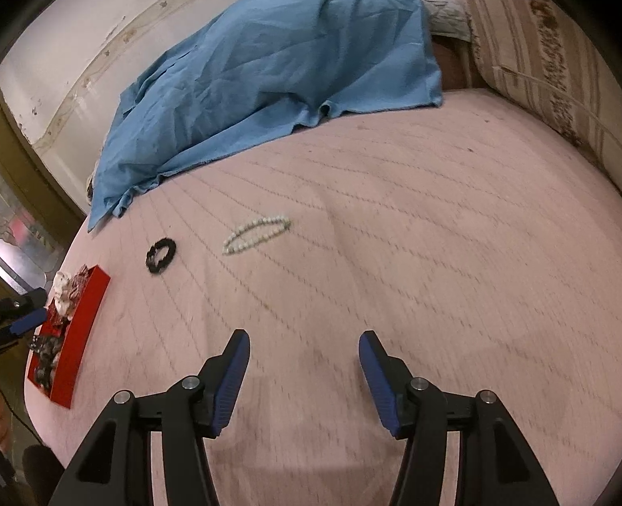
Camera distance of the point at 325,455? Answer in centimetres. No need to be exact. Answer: 10 centimetres.
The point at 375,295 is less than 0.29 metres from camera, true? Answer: Yes.
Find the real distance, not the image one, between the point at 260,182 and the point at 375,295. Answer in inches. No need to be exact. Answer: 9 inches.
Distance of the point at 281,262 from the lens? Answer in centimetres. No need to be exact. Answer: 21 centimetres.
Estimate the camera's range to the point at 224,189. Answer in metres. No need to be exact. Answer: 0.34 metres.
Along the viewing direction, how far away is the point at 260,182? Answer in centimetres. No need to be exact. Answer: 31 centimetres.
